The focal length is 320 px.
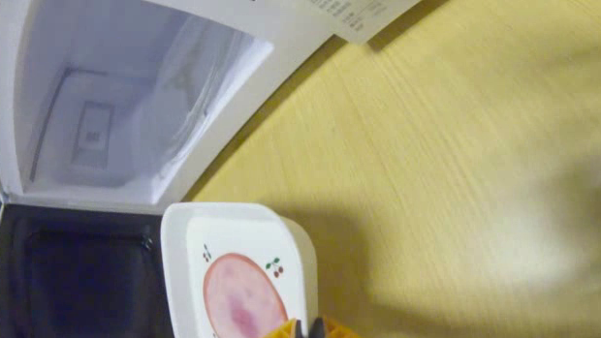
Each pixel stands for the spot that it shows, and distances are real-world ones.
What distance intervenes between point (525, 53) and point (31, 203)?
0.468 metres

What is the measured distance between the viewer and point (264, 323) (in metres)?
0.158

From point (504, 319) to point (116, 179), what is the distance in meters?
0.425

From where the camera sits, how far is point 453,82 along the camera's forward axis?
158 millimetres

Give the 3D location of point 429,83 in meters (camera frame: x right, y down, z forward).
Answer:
(0.077, -0.060, 0.169)

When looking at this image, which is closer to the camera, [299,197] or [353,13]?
[353,13]

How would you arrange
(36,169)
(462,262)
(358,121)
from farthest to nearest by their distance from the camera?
(36,169)
(358,121)
(462,262)

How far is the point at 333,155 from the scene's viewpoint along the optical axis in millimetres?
218

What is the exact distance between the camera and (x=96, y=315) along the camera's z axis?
255mm

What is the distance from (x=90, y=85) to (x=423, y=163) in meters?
0.489

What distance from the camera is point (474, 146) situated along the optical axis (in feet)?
0.475

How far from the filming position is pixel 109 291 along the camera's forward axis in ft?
0.924

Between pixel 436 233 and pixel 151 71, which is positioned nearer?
pixel 436 233

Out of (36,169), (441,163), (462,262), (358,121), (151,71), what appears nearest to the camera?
(462,262)

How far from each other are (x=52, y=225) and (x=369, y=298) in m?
0.350

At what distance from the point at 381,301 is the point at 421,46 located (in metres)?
0.184

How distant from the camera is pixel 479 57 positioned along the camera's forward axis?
0.146m

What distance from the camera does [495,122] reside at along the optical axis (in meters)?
0.137

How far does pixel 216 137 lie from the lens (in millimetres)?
299

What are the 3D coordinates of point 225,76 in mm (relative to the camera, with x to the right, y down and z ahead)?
(-68, -97, 267)

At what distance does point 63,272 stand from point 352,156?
0.339 meters

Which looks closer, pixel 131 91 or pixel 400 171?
pixel 400 171

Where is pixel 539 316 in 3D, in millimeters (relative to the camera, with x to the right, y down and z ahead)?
(115, 75, 98)
